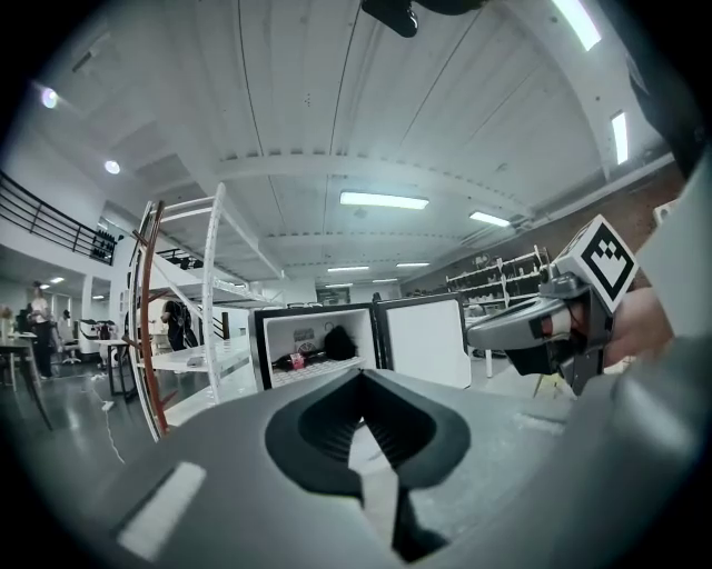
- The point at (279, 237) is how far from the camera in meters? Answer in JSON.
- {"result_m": 3.26}
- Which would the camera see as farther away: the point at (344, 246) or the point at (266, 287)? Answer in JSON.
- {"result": "point at (266, 287)"}
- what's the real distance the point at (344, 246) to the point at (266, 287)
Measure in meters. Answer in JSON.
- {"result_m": 2.65}
